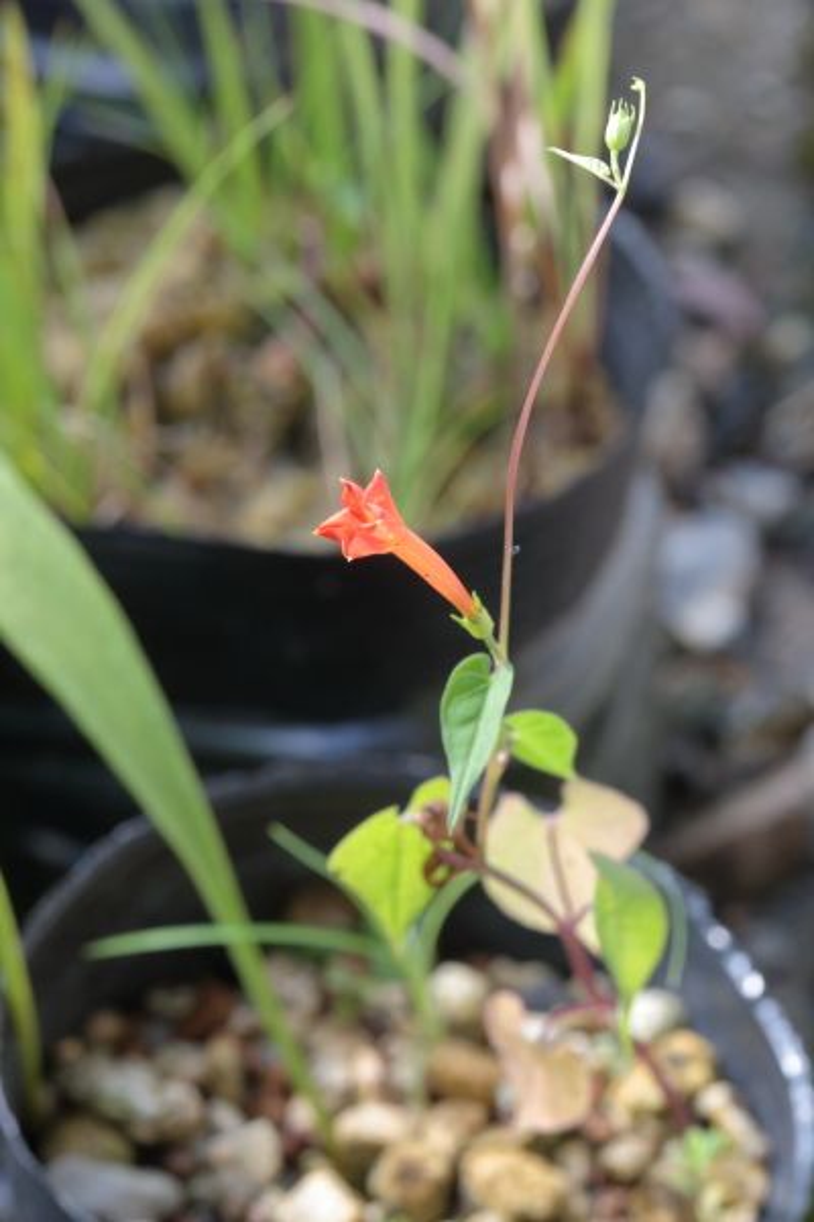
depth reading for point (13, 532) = 0.54 m
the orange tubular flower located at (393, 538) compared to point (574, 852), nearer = the orange tubular flower located at (393, 538)
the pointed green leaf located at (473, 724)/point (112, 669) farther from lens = point (112, 669)
